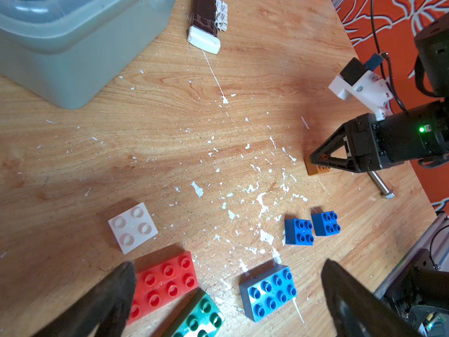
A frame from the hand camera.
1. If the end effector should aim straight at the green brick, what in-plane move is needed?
1.0 inches left and 4.4 inches down
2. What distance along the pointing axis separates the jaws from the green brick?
approx. 1.2 inches
